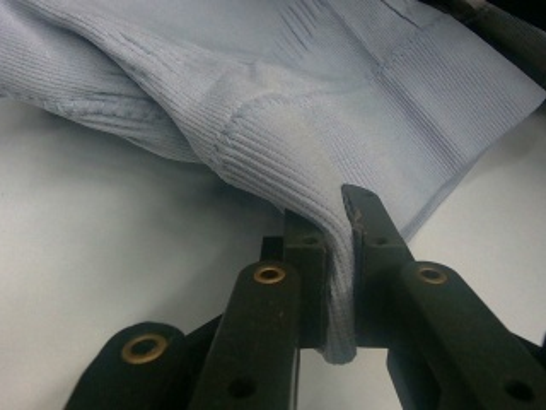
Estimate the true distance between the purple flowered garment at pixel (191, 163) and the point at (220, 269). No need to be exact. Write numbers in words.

not visible

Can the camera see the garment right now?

yes

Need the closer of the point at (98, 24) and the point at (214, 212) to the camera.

the point at (98, 24)

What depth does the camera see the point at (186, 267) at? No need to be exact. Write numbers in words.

thirteen centimetres

